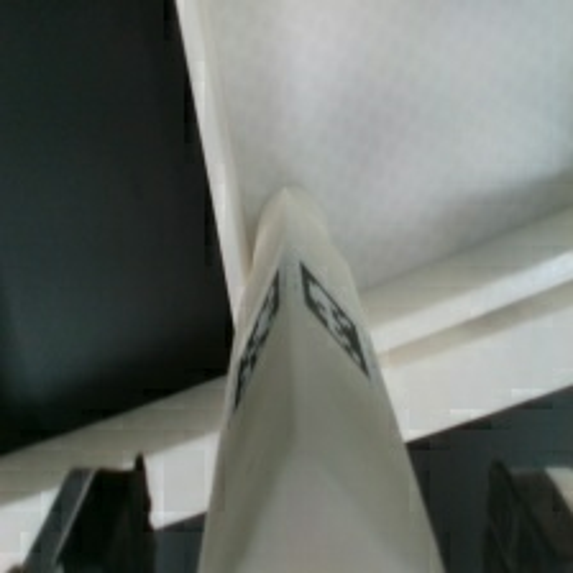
<question>The spot at x=315, y=541 is how far from the camera, in cm? Return JSON.</question>
<answer>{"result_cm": 5.6}</answer>
<question>Ranking the spot at x=29, y=305 and the spot at x=269, y=428 by distance from the camera, which comes out farther? Return JSON.</question>
<answer>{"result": "spot at x=29, y=305"}</answer>
<question>Is the spot at x=14, y=34 less than 10 cm from the camera? Return JSON.</question>
<answer>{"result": false}</answer>
